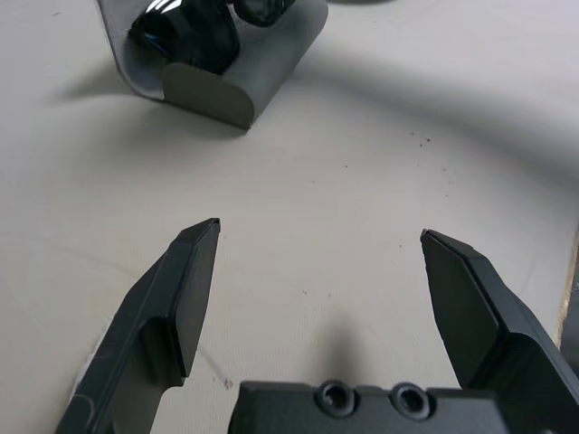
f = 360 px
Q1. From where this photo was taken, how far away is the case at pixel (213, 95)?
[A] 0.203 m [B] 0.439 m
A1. A

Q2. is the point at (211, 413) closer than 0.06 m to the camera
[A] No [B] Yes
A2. A

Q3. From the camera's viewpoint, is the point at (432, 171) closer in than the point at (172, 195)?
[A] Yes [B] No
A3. B

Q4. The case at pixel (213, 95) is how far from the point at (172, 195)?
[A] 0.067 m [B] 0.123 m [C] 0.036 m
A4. A

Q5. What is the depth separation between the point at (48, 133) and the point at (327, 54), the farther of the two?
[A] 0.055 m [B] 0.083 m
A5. B

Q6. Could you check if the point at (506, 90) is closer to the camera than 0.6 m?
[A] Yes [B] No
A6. A

